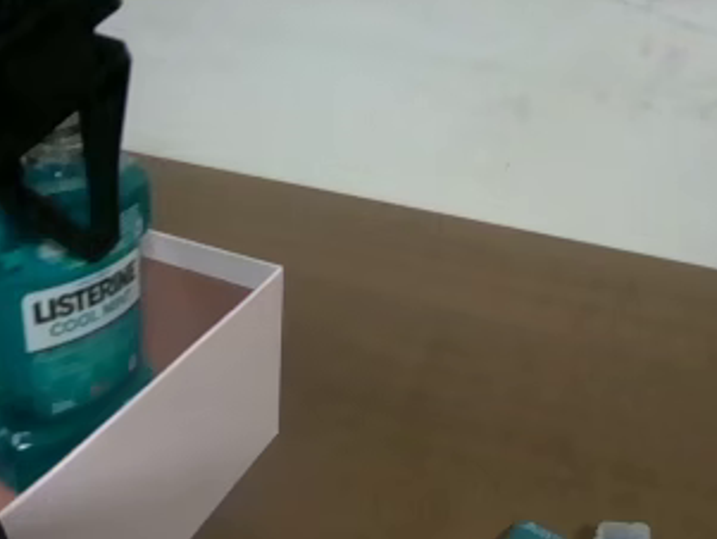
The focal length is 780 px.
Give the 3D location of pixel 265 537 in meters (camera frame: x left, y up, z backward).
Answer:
(0.038, -0.112, -0.323)

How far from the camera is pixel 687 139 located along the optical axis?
1.834ft

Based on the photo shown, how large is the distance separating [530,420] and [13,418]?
0.249m

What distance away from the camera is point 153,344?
0.389 meters

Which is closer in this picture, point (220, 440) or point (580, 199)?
point (220, 440)

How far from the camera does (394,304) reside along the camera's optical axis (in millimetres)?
505

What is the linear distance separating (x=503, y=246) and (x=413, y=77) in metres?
0.150

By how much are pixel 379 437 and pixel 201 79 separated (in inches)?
15.69

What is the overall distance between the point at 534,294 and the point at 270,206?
0.226 m

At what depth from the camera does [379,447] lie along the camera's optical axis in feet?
1.247

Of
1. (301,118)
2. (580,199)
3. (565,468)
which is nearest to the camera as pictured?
(565,468)

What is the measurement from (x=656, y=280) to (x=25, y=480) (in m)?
0.444

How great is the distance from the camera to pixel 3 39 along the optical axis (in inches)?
8.24

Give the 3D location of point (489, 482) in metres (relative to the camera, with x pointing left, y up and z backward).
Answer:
(-0.063, -0.101, -0.363)

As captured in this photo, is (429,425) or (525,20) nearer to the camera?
(429,425)

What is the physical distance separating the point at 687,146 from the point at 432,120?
0.635 feet

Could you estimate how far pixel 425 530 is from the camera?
33.2 centimetres

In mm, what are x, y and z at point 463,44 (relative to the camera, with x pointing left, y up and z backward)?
(-80, 170, -582)

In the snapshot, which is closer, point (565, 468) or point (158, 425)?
point (158, 425)

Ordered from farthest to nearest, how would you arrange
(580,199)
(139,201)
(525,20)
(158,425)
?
(580,199) > (525,20) > (139,201) > (158,425)

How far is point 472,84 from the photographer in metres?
0.593

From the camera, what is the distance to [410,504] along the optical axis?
0.346m

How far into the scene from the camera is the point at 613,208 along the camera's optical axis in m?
0.599
